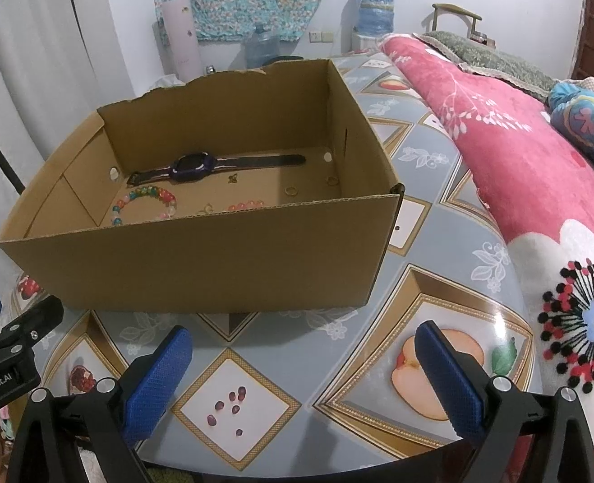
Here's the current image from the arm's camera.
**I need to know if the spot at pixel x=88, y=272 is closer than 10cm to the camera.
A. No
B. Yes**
A.

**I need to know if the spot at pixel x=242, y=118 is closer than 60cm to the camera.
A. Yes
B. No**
A.

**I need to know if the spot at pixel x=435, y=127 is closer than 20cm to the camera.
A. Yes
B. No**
B.

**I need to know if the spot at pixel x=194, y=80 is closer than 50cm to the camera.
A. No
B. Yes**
B.

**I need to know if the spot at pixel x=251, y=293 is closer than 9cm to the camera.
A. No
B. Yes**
A.

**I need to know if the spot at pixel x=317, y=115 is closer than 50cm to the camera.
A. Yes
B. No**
A.

